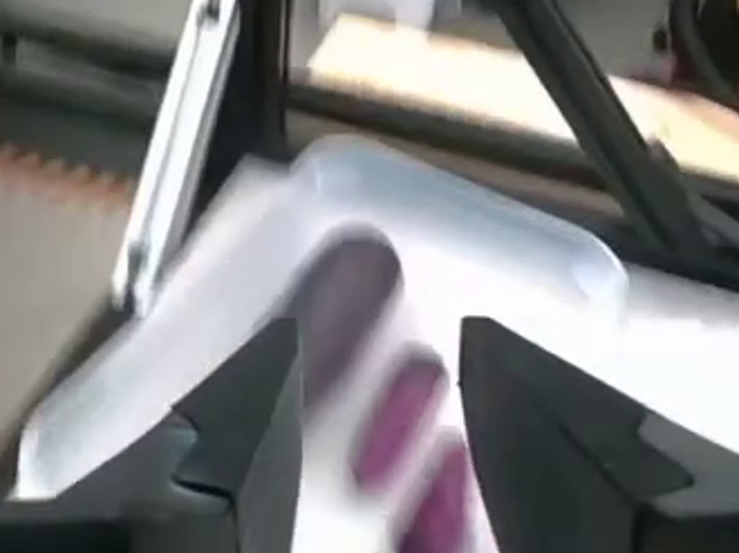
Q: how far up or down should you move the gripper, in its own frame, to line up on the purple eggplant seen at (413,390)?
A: For the arm to point straight at the purple eggplant seen at (413,390), its up/down shift in the gripper's own frame is 4.1 in down.
